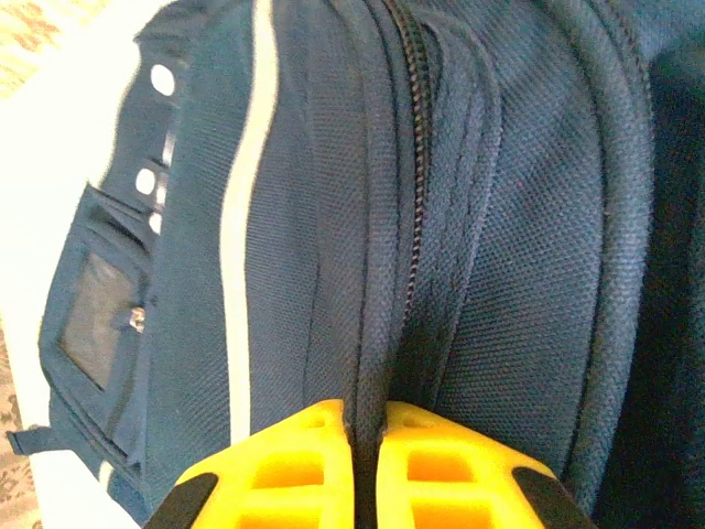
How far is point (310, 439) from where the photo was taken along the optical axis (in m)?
0.073

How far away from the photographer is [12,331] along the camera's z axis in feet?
1.436

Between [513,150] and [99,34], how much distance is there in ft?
1.547

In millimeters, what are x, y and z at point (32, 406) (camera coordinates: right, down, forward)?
(-320, 139, 419)

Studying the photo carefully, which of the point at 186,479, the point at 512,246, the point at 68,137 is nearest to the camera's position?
the point at 186,479

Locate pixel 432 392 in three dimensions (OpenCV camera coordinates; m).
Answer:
(0.016, 0.027, 0.090)

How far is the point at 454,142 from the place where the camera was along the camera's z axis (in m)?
0.087

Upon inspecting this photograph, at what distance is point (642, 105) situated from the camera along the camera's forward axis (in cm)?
7.4

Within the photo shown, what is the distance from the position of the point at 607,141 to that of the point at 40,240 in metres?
0.505

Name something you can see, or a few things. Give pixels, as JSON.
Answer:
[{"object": "zipper", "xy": [419, 165]}]

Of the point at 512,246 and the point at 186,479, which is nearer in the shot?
the point at 186,479

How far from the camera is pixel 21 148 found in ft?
1.470

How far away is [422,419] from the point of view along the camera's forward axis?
80 millimetres

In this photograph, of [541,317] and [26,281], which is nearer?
[541,317]

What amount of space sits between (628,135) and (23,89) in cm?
57.7

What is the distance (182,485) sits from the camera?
0.061 m

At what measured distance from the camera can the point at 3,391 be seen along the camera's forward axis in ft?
1.420
